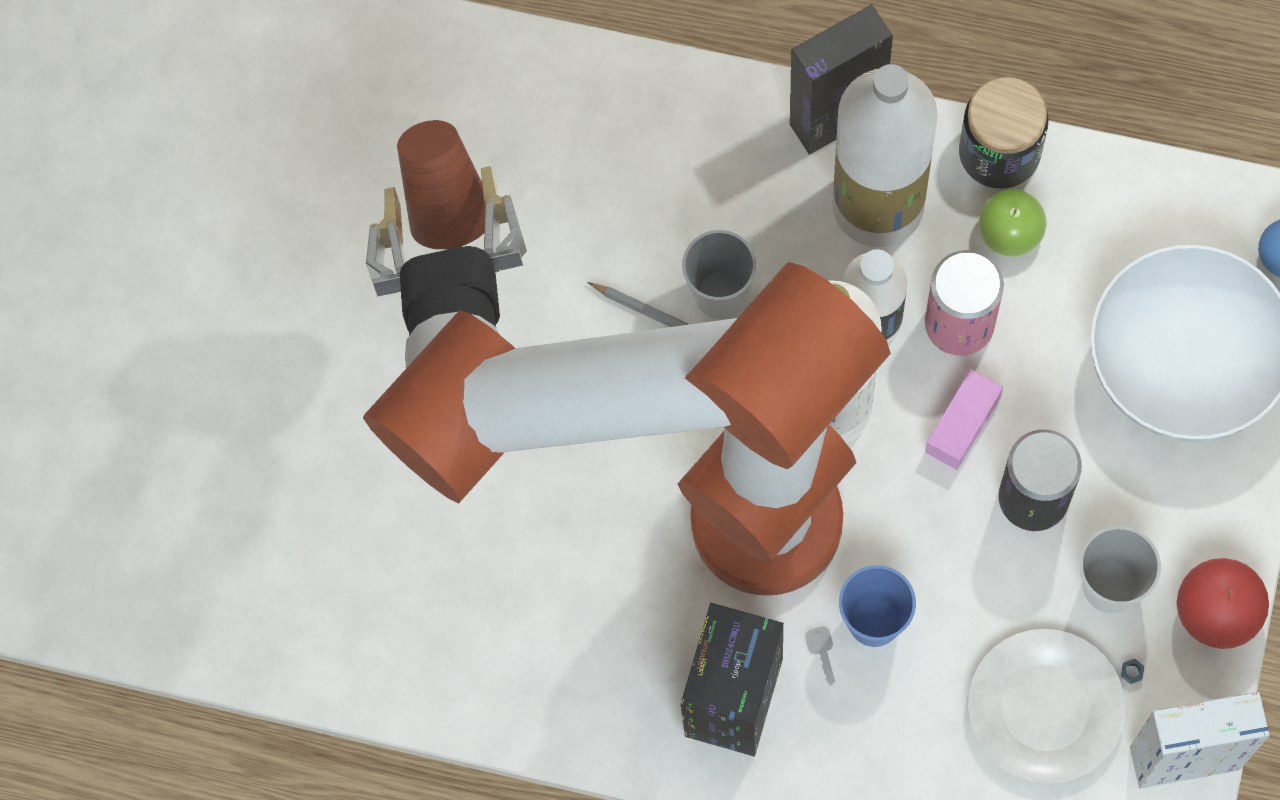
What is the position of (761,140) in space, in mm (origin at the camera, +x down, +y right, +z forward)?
(-251, 117, 3004)

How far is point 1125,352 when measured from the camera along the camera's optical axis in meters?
2.918

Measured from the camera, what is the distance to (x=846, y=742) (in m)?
2.836

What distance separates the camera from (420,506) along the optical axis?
2914 mm

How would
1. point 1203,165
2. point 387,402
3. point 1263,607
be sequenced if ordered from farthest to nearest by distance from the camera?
point 1203,165 → point 1263,607 → point 387,402

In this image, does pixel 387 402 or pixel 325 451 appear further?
pixel 325 451

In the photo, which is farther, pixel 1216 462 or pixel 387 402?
pixel 1216 462

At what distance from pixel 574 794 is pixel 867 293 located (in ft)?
3.514

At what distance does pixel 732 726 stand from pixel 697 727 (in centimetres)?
6.4

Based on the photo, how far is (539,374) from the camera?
2450 mm

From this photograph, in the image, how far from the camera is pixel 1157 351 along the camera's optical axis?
292.5 centimetres

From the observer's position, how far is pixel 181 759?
3.718 m

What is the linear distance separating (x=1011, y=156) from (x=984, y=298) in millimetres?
158

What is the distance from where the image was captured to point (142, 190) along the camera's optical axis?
3014 mm

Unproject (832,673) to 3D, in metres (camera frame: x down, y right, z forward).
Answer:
(0.251, 0.176, 2.852)

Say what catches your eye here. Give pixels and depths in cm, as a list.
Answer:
- nut (1137, 666): 283.9 cm
- pencil (638, 306): 295.1 cm

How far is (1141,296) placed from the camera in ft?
9.568

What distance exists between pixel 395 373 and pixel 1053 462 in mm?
631
